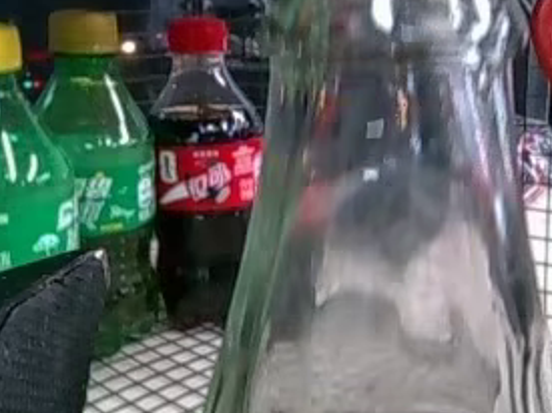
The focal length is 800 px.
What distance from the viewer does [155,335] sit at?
0.412 metres

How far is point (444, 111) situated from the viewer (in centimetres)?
8.8

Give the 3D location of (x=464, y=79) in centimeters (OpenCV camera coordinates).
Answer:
(2.1, -1.4, 8.7)

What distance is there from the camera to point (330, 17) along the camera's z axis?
85mm

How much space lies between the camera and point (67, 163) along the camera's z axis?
0.326 m

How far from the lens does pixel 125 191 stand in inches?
14.68

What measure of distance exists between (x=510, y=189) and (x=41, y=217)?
0.246 meters

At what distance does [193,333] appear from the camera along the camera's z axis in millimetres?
414

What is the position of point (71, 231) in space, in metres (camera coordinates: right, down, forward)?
(-0.081, 0.010, 0.323)

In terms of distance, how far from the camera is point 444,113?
3.45 inches

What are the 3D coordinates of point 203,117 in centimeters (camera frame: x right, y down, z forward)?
(-3.5, -4.5, 40.2)

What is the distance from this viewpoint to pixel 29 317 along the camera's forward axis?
79 mm

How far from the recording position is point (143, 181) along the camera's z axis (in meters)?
0.381
